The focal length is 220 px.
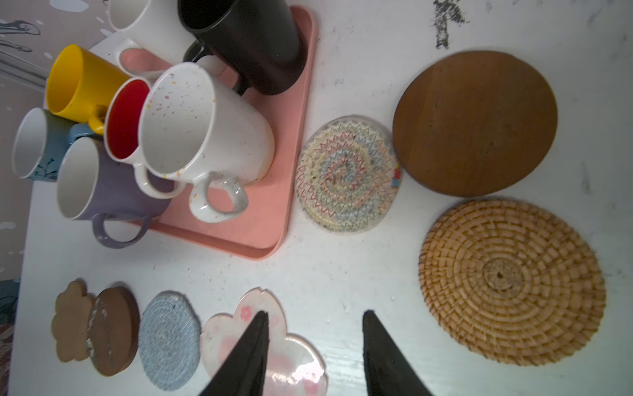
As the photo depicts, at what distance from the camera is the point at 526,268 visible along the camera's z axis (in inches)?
6.08

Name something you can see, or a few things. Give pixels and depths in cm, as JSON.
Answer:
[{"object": "rattan coaster", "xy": [510, 280], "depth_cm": 15.7}]

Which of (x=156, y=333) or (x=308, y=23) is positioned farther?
(x=156, y=333)

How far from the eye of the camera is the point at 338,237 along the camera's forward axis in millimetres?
215

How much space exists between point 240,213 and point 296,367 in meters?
0.150

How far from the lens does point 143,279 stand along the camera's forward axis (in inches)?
12.53

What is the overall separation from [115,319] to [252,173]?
304 mm

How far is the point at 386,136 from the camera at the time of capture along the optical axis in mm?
202

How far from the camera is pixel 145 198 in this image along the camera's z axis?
0.275m

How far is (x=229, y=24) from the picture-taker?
0.171 metres

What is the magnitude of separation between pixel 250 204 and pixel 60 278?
0.445 meters

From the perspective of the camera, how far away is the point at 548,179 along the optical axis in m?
0.159

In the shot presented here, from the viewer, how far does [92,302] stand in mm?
349

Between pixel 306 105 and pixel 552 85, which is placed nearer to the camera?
pixel 552 85

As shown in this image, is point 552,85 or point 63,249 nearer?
point 552,85

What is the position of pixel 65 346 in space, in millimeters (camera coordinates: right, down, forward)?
(-411, 232, 364)

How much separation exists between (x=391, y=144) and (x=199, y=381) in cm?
32.4

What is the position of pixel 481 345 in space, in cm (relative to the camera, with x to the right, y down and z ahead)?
(12.0, 10.2, 16.0)
